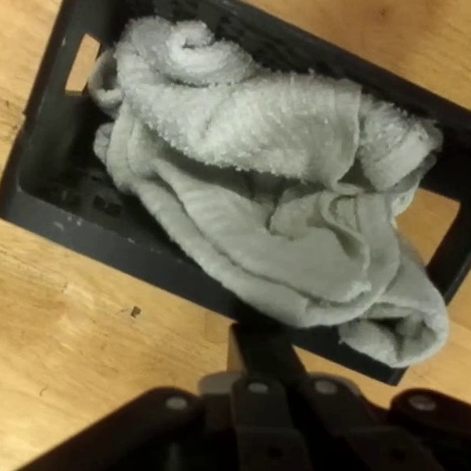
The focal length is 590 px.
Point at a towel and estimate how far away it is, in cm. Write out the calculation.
Location: (271, 162)
Edges: (234, 292), (320, 76)
Apparent span = √((320 − 234)² + (292 − 76)²) = 232 px
Physical span ≈ 7.0 cm
Depth = focal length × physical span ÷ apparent span = 590 × 7.0 ÷ 232 = 17.8 cm
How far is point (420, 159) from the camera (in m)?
0.173
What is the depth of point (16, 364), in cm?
33.4
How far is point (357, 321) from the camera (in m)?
0.168
